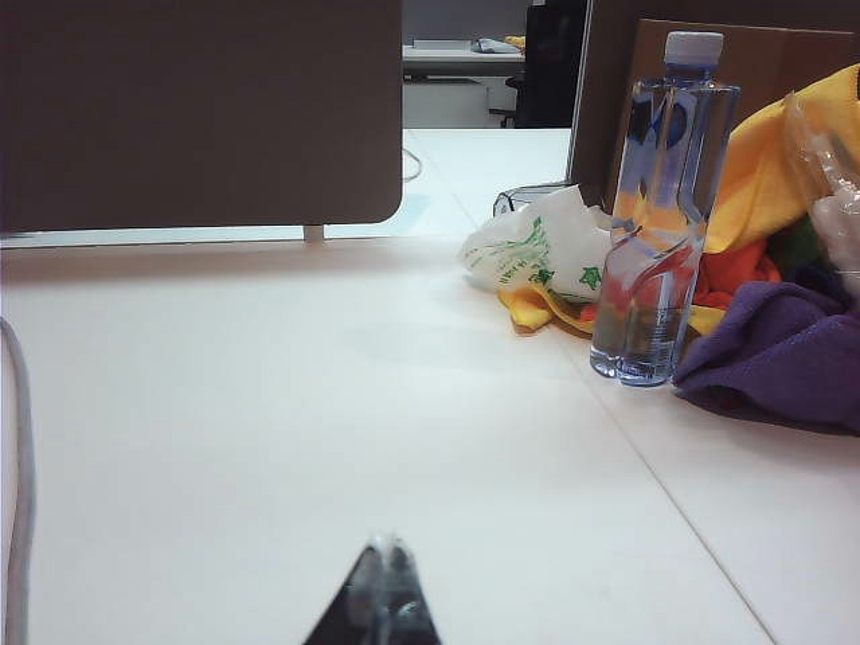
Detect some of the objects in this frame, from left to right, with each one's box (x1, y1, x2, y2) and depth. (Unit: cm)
- dark desk divider panel: [0, 0, 402, 232]; 59.1 cm
- grey cable: [0, 317, 36, 645]; 28.8 cm
- white plastic bag: [460, 185, 610, 302]; 50.6 cm
- black office chair: [489, 71, 524, 129]; 360.5 cm
- yellow cloth: [497, 285, 724, 335]; 54.7 cm
- black office chair: [505, 0, 587, 128]; 326.3 cm
- clear plastic water bottle: [590, 32, 739, 386]; 37.8 cm
- brown cardboard box: [605, 19, 853, 211]; 53.4 cm
- purple cloth: [675, 282, 860, 433]; 38.5 cm
- red cloth: [693, 239, 781, 309]; 50.6 cm
- yellow cloth: [705, 64, 860, 253]; 48.1 cm

